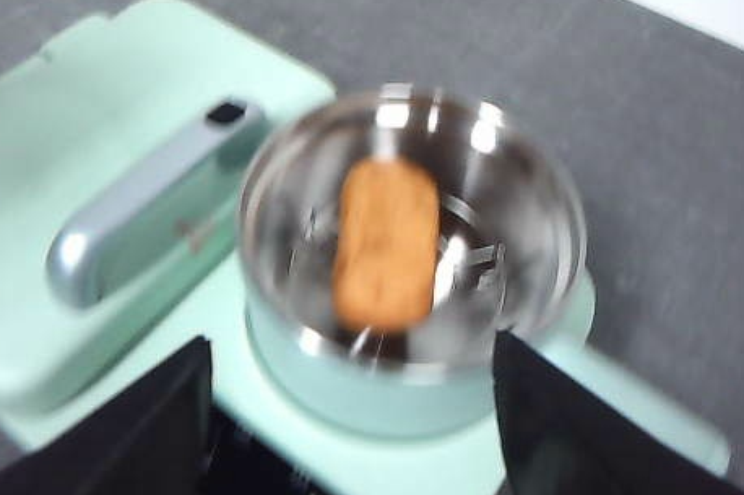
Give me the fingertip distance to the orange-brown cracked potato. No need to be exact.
0.19 metres.

